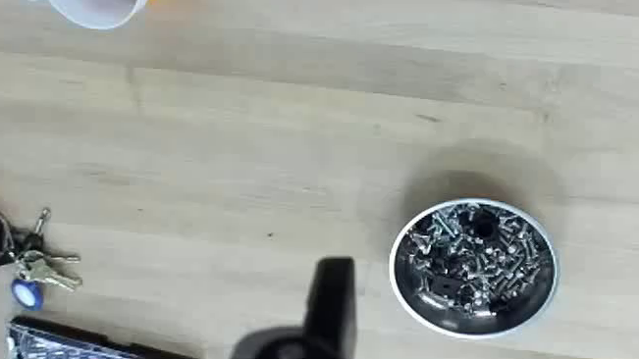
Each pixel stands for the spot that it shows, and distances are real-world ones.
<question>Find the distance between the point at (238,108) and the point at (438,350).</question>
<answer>About 30.9 centimetres.</answer>
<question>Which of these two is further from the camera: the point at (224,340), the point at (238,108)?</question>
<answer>The point at (224,340).</answer>
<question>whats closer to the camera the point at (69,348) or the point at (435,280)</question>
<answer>The point at (435,280).</answer>
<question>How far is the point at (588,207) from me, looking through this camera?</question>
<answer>About 60.6 centimetres.</answer>
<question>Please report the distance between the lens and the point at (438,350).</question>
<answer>About 71.1 centimetres.</answer>
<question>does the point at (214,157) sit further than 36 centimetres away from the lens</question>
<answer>Yes.</answer>
